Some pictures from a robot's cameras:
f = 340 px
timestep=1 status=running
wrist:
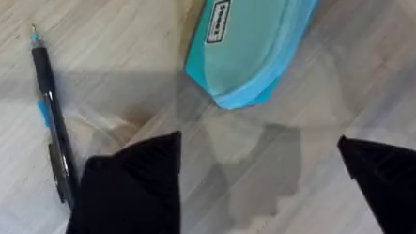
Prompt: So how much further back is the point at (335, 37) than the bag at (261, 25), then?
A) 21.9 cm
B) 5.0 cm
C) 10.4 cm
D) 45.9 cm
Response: C)

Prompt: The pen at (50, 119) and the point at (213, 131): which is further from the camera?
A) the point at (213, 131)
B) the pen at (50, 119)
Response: A)

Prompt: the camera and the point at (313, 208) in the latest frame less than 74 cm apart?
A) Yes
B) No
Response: A)

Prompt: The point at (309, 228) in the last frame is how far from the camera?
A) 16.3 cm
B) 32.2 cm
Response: B)

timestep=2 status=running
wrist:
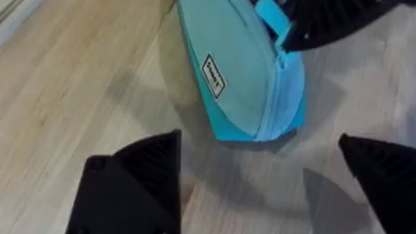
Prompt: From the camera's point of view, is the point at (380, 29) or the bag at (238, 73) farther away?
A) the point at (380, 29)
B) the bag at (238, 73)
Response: A)

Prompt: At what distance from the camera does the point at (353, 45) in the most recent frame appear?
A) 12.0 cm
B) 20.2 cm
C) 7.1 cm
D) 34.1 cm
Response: D)

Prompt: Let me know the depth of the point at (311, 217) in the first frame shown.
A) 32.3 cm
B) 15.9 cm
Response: A)

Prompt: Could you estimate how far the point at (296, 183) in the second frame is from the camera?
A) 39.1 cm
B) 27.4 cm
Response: B)

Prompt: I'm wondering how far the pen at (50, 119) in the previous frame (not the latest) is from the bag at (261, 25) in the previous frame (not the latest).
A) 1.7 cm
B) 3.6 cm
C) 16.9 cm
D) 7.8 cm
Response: C)

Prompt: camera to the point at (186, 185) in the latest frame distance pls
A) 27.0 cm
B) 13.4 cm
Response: A)

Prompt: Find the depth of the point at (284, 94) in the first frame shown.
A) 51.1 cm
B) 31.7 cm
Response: B)

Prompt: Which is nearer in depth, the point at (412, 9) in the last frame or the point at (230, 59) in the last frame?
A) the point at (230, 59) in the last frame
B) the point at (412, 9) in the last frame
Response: A)

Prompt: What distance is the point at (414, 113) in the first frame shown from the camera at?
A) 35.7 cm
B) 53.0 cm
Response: A)

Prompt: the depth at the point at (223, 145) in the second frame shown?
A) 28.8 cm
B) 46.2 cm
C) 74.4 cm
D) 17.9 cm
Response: A)

